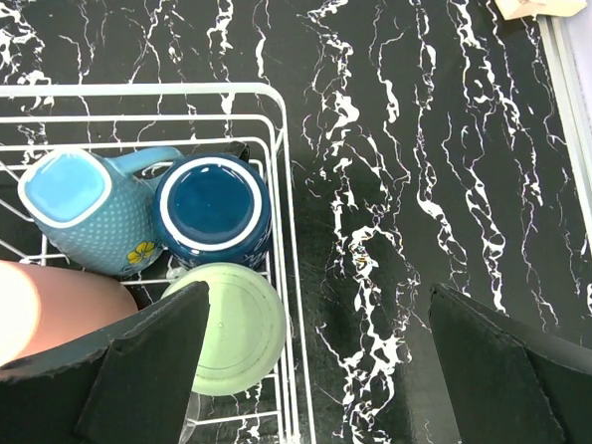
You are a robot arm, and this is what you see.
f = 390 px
Name the side of the dark blue cup seen at (211, 204) where the pink cup seen at (50, 306) isn't, right or left.
Right
Which way in the image should the pink cup seen at (50, 306) be dragged so it ends up nearer the dark blue cup seen at (211, 204), left or right?
Right
Measuring distance in pixels from the image's bottom edge, which of the pink cup seen at (50, 306) or the dark blue cup seen at (211, 204) is closer?
The pink cup
